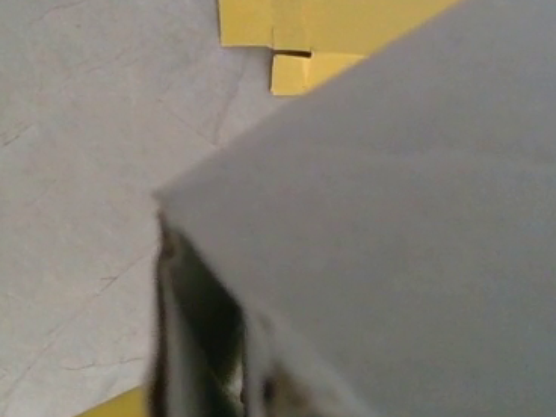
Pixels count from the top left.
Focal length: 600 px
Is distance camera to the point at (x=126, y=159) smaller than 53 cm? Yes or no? yes
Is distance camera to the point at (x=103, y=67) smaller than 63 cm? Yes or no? yes
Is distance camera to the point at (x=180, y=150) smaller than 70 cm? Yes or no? yes
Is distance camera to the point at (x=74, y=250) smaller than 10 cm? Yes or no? no
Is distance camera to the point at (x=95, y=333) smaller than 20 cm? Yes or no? no
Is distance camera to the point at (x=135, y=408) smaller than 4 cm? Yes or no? no
